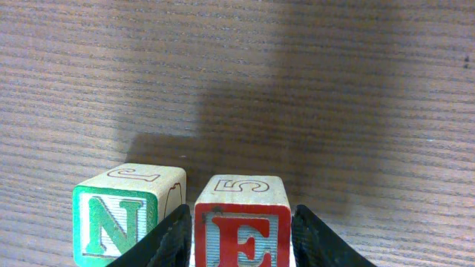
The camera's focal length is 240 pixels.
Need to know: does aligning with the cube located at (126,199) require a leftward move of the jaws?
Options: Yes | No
Yes
